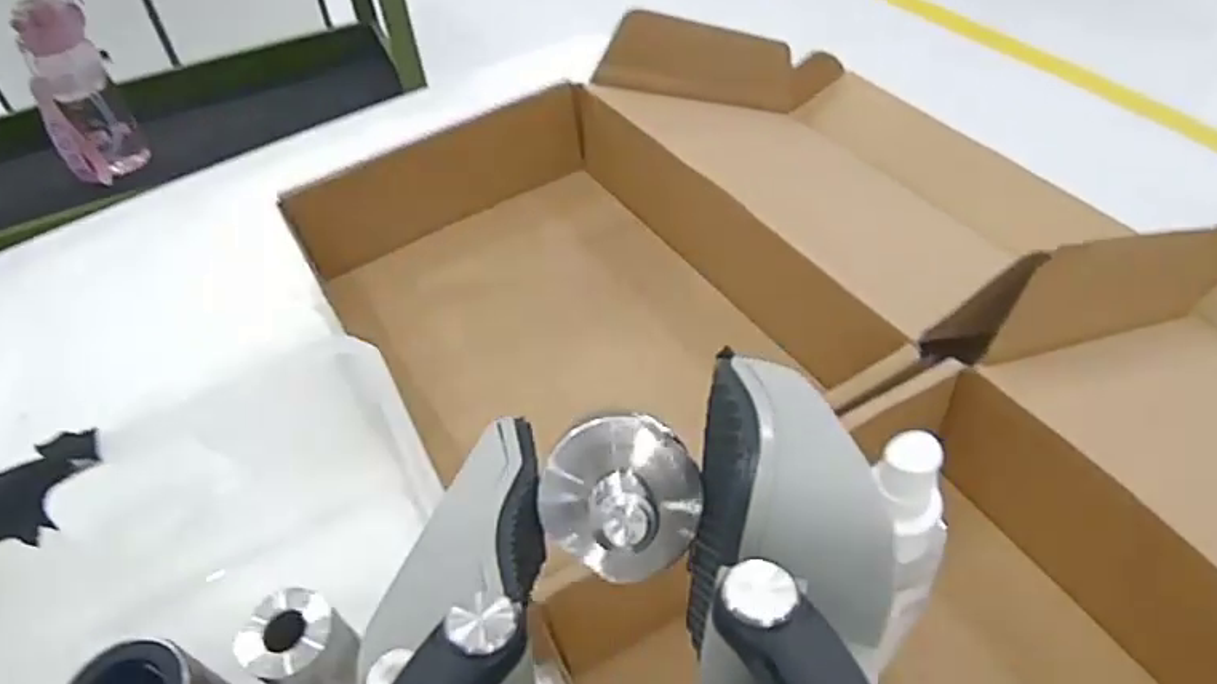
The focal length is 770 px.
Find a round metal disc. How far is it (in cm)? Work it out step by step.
Pixel: (614, 516)
Edge pixels: (542, 499), (701, 499)
Span in the image = 701 - 542 = 159 px
Real span: about 2.4 cm
Distance from the camera = focal length * real span / span in the image = 770 * 2.4 / 159 = 11.6 cm
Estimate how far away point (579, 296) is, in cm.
47.3
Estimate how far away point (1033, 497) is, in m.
0.322
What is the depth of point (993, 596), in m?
0.327
